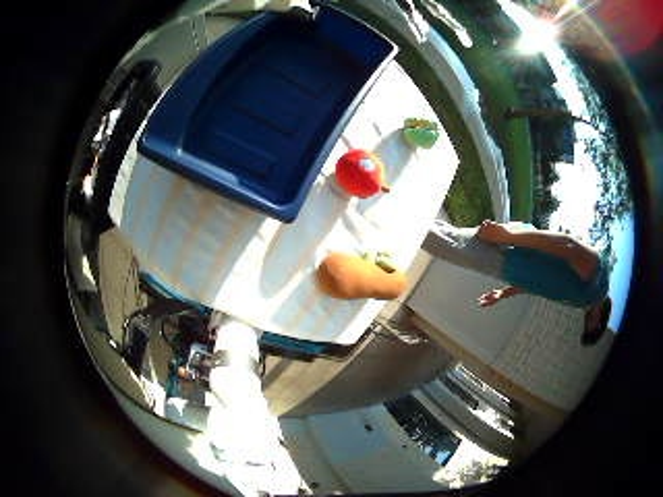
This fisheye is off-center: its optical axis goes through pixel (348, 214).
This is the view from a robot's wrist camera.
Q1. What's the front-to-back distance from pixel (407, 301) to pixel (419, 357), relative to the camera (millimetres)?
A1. About 579 millimetres.

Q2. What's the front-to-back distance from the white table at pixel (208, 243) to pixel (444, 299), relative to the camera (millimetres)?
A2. About 1186 millimetres.

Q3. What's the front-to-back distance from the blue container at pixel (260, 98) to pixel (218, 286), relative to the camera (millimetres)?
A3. About 31 millimetres.

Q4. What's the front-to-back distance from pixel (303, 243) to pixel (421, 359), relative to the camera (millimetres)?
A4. About 1984 millimetres.

